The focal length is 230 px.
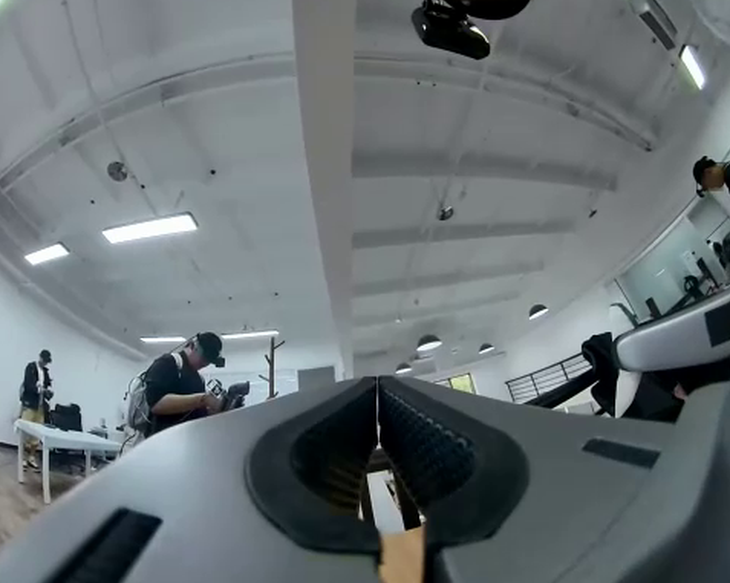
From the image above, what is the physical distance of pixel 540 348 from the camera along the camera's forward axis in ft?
21.501

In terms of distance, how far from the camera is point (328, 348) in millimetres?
6427

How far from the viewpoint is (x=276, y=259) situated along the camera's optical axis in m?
3.890

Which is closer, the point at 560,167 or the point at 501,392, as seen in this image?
the point at 560,167

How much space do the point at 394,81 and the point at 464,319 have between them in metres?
6.984

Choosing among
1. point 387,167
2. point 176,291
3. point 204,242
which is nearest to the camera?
point 387,167

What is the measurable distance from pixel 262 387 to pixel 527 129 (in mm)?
7431

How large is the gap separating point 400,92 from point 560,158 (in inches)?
114.95

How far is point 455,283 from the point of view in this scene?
5.294m

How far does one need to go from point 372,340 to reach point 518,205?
561.3cm

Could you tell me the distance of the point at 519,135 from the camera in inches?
90.23

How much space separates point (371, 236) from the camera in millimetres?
3781

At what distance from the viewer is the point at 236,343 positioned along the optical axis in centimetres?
578.2

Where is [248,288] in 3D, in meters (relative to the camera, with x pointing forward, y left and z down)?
(4.474, 2.363, -0.032)

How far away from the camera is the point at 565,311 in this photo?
5.895m

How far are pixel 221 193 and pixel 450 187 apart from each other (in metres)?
3.102

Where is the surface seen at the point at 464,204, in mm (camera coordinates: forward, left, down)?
(3376, -1609, -1400)

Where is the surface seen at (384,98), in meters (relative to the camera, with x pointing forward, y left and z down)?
(1.869, -0.180, -1.940)

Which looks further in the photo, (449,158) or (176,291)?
(176,291)

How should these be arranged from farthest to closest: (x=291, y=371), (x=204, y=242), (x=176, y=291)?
(x=291, y=371) > (x=176, y=291) > (x=204, y=242)

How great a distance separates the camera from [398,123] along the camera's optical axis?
2.135 m

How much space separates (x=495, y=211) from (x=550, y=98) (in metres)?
2.104

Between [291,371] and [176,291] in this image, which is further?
[291,371]
